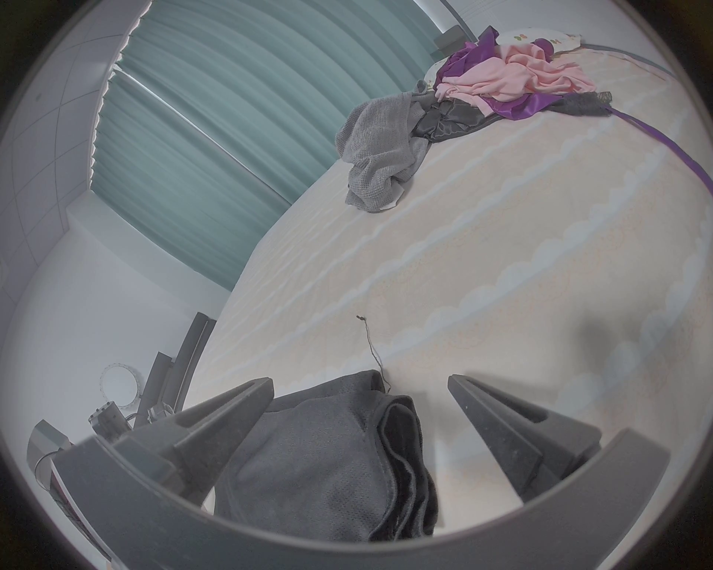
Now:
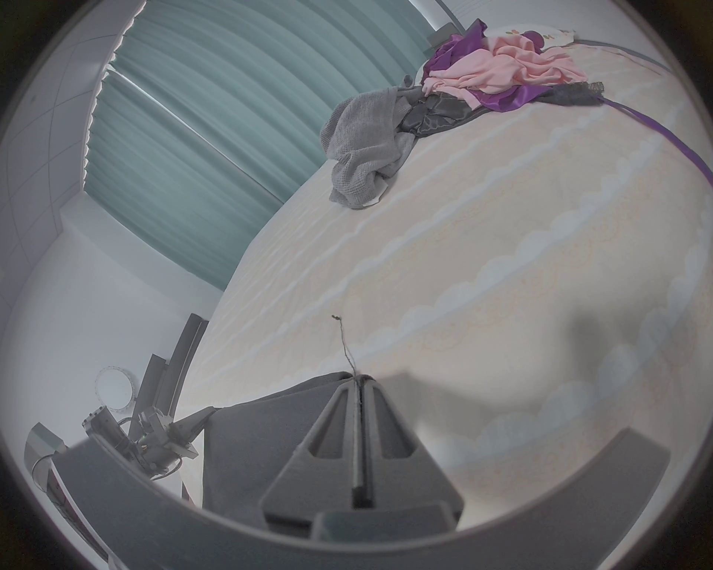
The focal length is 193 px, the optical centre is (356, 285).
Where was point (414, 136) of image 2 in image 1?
[428, 141]
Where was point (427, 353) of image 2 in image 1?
[453, 350]
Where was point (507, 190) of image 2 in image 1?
[522, 200]
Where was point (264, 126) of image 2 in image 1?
[272, 127]
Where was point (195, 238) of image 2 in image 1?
[202, 238]
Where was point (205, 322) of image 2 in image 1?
[212, 321]
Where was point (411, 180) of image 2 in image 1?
[428, 186]
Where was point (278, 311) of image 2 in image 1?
[295, 311]
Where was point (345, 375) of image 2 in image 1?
[375, 374]
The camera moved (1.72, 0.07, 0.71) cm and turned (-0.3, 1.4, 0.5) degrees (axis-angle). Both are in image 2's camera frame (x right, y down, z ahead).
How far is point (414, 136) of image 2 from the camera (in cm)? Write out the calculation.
Same point in image 1: (428, 141)
Lens distortion: too large to triangulate
Depth ≈ 27.6 cm
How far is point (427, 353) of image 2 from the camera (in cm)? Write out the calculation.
Same point in image 1: (453, 350)
Lens distortion: too large to triangulate
Depth ≈ 10.2 cm
